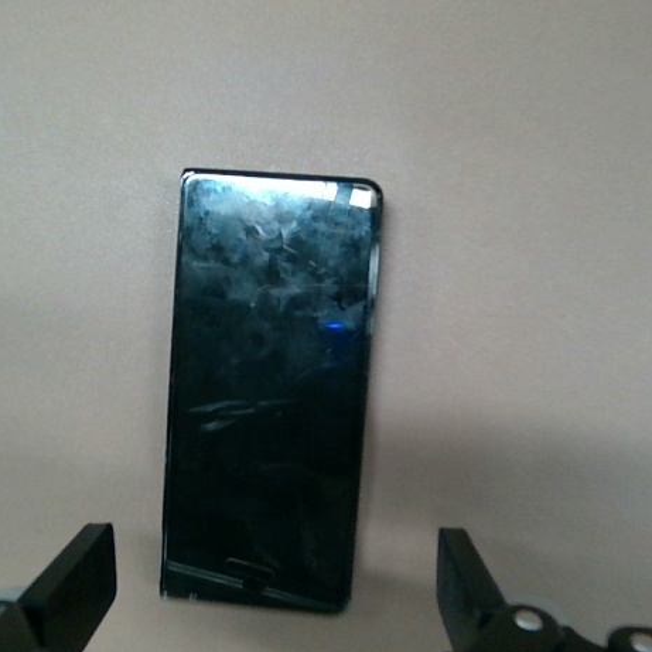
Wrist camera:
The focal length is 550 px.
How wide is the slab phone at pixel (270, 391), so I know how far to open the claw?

0.070 meters

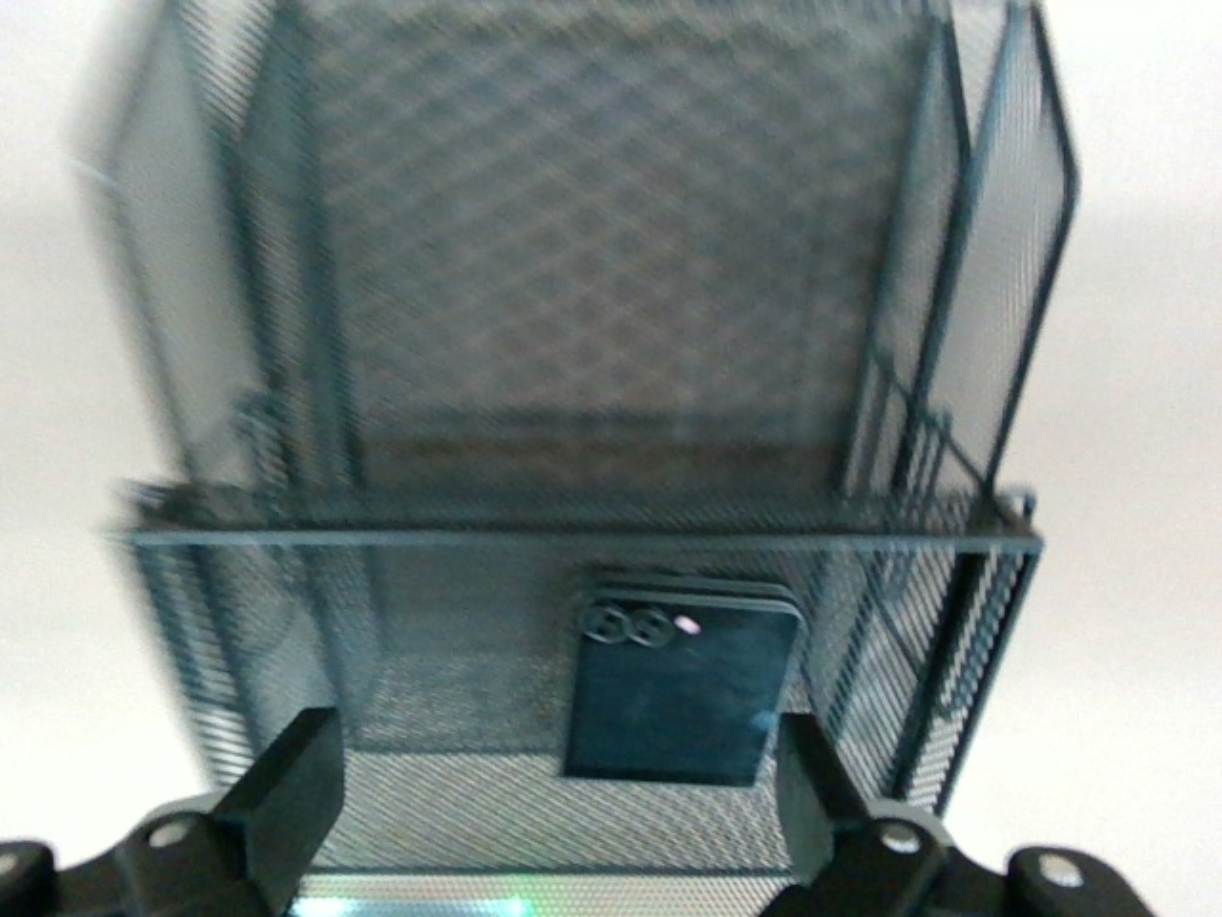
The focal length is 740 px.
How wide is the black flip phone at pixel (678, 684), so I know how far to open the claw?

0.070 meters

